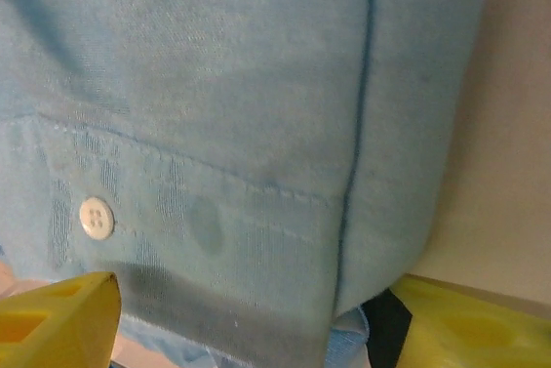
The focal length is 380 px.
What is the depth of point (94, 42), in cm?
7.7
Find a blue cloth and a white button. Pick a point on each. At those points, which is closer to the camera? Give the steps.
Blue cloth: at (244, 81), depth ≈ 6.3 cm
White button: at (95, 213), depth ≈ 9.7 cm
Comparison: 6.3 < 9.7
Closer to the camera: blue cloth
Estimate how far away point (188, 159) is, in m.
0.077
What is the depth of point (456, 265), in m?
0.078
